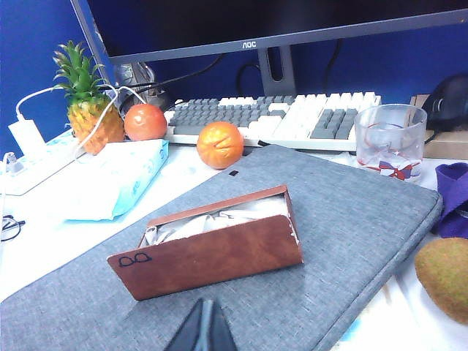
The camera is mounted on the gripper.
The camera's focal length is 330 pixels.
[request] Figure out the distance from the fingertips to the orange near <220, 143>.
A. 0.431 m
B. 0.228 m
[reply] A
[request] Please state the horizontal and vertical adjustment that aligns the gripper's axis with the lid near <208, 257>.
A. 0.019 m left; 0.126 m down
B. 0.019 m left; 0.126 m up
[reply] A
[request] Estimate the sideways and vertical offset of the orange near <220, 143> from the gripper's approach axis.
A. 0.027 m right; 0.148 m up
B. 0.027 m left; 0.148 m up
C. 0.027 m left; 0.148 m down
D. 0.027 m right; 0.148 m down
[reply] C
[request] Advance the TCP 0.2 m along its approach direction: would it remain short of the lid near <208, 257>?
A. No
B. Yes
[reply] A
